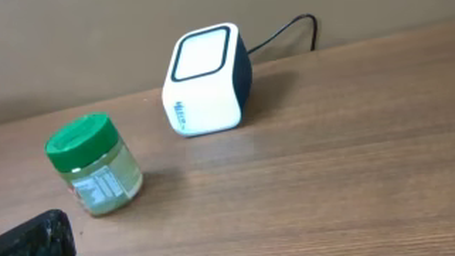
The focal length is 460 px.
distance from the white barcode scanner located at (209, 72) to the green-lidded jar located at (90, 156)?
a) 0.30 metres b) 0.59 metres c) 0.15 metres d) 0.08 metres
c) 0.15 metres
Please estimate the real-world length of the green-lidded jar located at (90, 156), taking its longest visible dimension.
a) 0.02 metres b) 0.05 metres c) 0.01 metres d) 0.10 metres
d) 0.10 metres
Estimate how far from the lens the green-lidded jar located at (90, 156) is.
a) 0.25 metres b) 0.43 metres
b) 0.43 metres
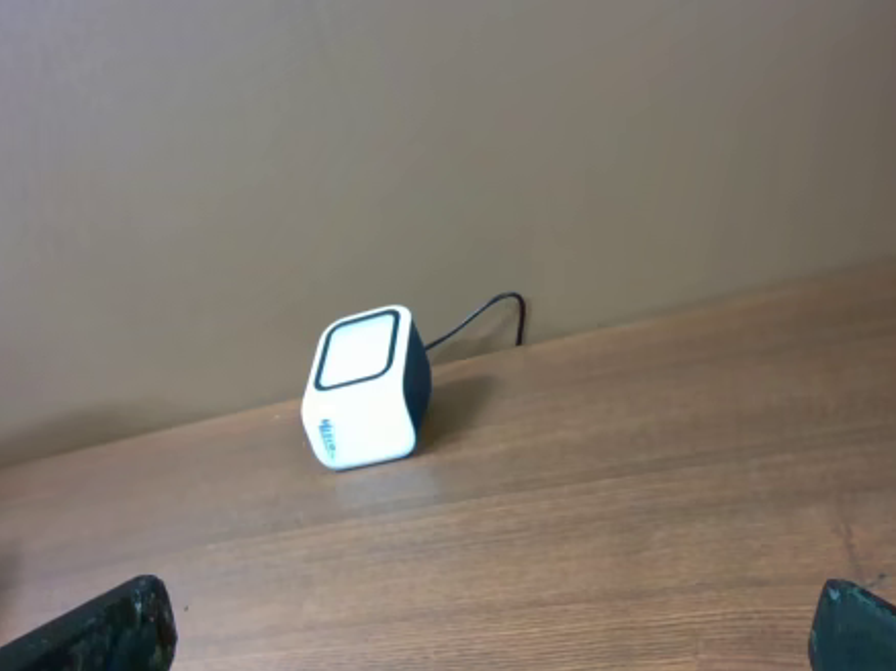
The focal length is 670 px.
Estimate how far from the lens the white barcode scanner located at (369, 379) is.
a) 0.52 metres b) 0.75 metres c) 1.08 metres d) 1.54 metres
a) 0.52 metres
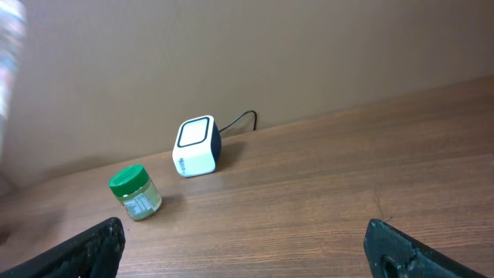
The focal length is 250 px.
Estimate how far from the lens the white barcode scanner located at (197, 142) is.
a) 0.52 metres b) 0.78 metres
a) 0.52 metres
